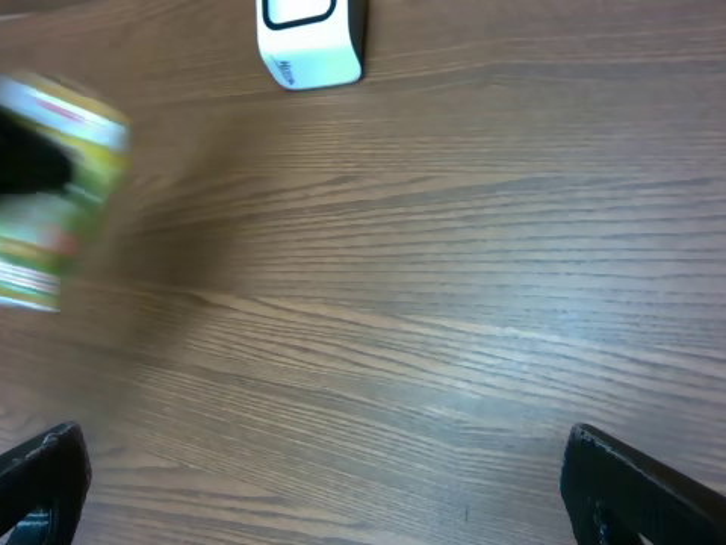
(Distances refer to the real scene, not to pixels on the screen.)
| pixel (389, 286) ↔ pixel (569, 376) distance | 148 mm |
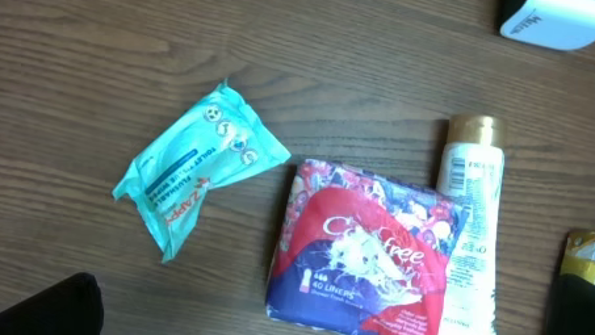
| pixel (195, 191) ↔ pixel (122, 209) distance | 64 mm |
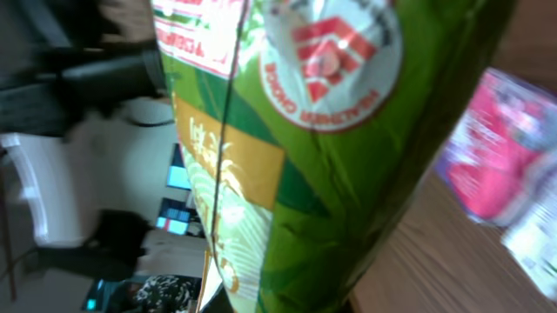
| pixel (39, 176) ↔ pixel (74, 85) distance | 127 mm |
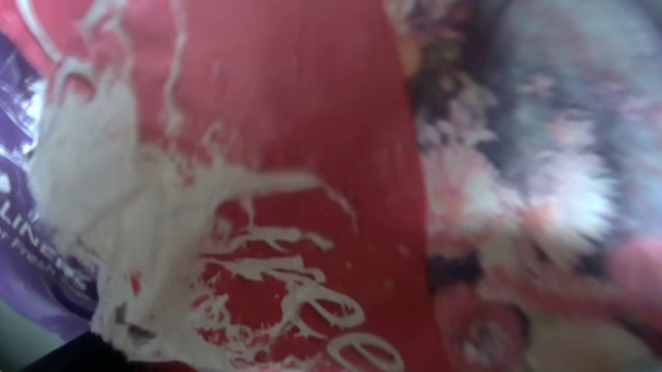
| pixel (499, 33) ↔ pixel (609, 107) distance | 30 mm |
